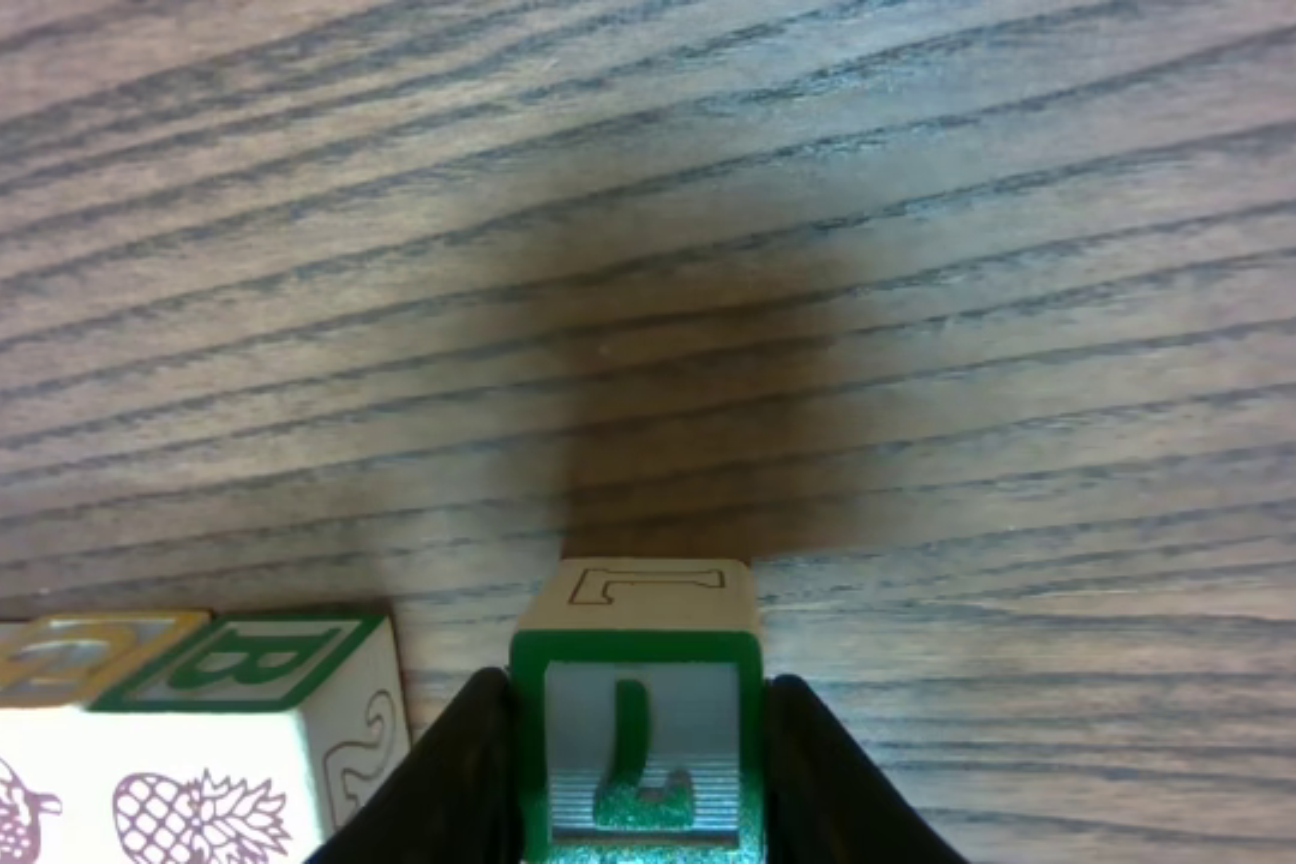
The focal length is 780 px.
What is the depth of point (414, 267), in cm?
11.4
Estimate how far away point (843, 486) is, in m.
0.115
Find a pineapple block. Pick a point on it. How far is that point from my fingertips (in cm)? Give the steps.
Where the fingertips would meet: pixel (662, 714), depth ~ 9.5 cm
Pineapple block: pixel (637, 649), depth ~ 8.4 cm
Ahead = object depth - fingertip depth = 8.4 - 9.5 = -1.1 cm
Right of the fingertips ~ -0.3 cm
Down from the fingertips ~ -1.1 cm
Distance = sqrt(ahead**2 + right**2 + down**2) = sqrt((-1.1)**2 + (-0.3)**2 + (-1.1)**2) = 1.6 cm
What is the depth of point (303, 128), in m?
0.111
